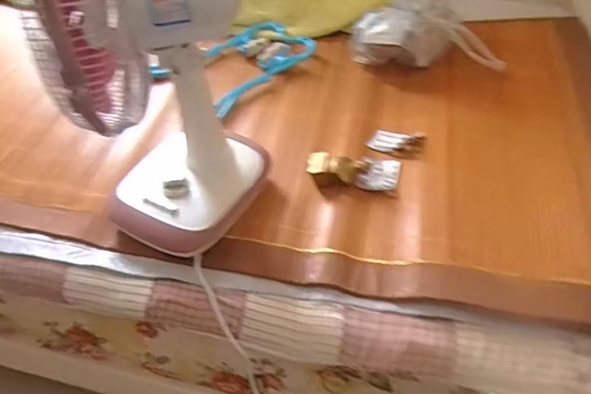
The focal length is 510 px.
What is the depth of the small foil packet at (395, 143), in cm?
91.0
